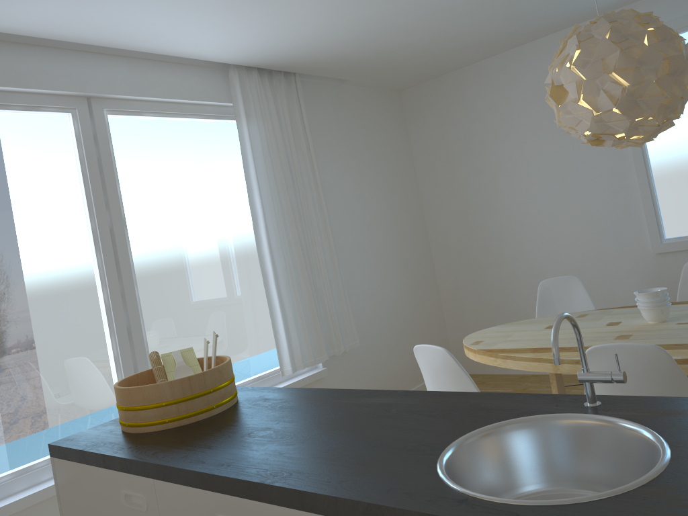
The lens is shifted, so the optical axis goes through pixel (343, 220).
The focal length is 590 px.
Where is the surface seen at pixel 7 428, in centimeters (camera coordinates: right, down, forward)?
(-158, 97, 278)

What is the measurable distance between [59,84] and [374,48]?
2.07 meters

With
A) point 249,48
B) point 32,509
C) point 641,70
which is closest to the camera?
point 641,70

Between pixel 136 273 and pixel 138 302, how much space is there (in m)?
0.16

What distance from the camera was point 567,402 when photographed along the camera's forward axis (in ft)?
4.38

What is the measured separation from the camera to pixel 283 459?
1314 mm

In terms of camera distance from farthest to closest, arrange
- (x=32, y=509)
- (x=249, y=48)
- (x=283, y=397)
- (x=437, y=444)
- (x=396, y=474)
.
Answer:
(x=249, y=48) → (x=32, y=509) → (x=283, y=397) → (x=437, y=444) → (x=396, y=474)

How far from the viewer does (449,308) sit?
551cm

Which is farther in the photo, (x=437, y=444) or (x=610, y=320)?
(x=610, y=320)

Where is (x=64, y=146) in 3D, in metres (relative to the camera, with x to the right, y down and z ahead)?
(-1.51, -0.40, 3.21)

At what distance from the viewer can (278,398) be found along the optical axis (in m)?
1.88

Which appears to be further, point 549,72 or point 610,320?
point 610,320

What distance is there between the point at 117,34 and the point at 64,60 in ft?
1.08

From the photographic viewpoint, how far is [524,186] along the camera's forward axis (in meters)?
4.94

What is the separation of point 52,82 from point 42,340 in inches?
52.5

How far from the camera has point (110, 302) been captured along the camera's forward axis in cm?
323

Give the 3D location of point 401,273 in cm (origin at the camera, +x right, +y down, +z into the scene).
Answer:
(50, 46, 516)

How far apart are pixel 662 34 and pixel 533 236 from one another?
100 inches

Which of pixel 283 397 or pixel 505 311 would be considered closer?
pixel 283 397

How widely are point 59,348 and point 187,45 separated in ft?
5.96

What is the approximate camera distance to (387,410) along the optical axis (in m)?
1.53

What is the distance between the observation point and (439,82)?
535 centimetres

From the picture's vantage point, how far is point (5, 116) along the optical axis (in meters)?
3.01
